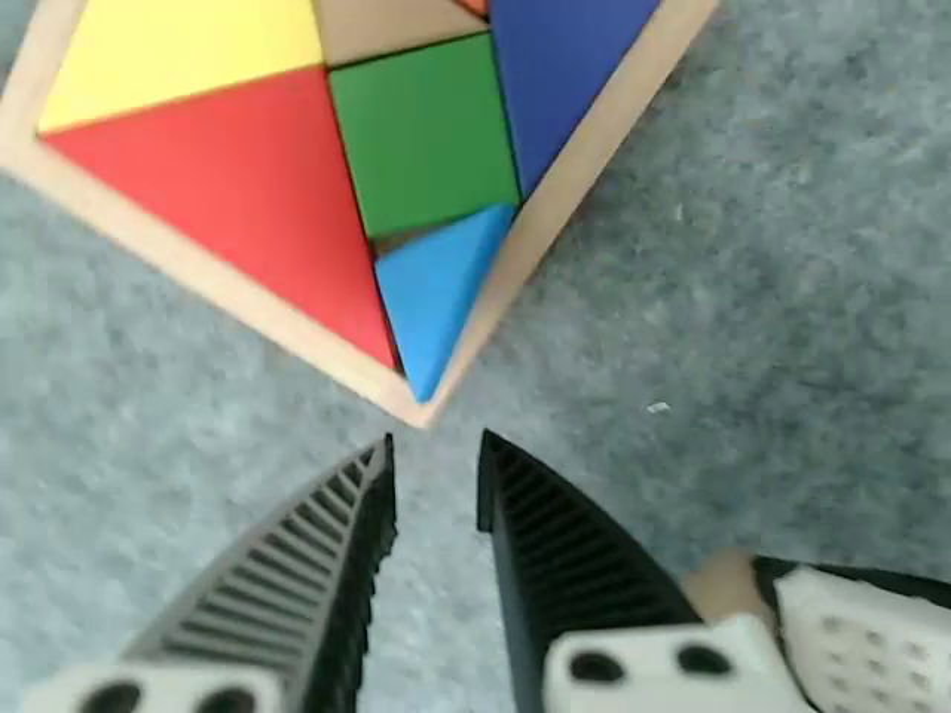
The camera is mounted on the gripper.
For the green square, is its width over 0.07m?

no

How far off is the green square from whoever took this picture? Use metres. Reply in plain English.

It's about 0.146m away.

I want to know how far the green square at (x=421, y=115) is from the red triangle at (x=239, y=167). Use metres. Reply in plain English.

approx 0.043m

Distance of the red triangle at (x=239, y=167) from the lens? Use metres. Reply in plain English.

The camera is 0.152m from the red triangle at (x=239, y=167).

